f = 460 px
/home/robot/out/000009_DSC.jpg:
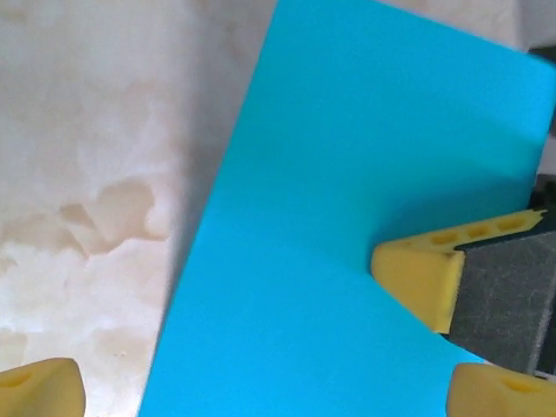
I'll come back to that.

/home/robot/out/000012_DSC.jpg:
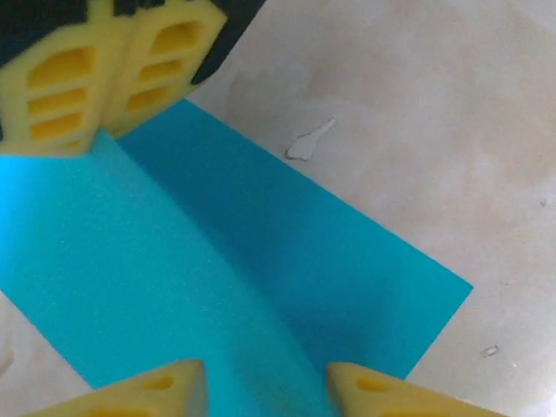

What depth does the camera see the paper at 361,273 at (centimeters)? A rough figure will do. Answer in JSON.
{"value_cm": 12}
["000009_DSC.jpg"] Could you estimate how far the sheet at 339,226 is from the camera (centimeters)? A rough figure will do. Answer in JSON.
{"value_cm": 19}
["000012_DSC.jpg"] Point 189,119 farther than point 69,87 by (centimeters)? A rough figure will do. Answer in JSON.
{"value_cm": 7}
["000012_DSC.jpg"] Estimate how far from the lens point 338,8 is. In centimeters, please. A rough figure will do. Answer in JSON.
{"value_cm": 13}
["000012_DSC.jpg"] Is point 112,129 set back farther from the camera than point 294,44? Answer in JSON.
{"value": false}
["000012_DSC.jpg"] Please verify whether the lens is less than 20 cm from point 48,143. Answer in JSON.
{"value": true}
